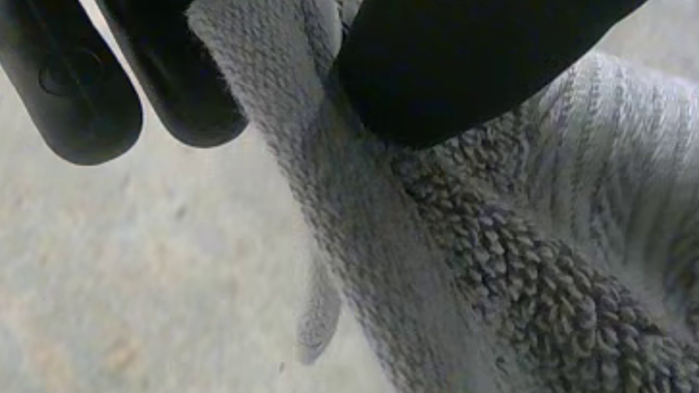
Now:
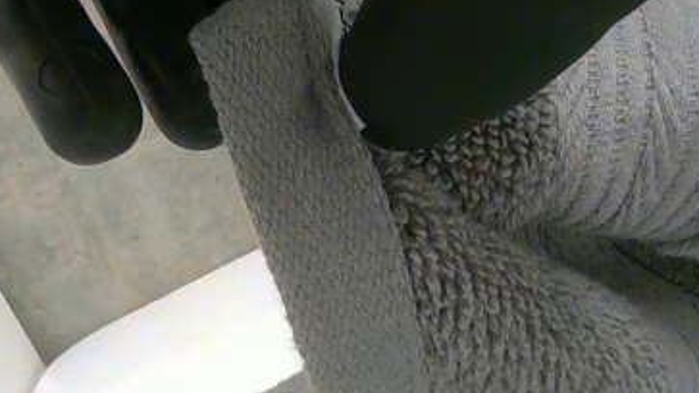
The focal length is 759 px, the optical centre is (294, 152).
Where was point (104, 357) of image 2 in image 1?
out of view
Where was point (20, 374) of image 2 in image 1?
out of view
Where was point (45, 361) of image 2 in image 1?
out of view
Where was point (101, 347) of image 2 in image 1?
out of view
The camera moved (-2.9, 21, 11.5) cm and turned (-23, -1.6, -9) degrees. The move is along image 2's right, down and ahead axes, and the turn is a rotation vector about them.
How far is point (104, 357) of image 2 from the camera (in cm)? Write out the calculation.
Same point in image 1: out of view, so can't triangulate
Depth ≈ 56.2 cm
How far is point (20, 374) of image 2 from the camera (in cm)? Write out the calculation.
Same point in image 1: out of view, so can't triangulate
Depth ≈ 57.3 cm
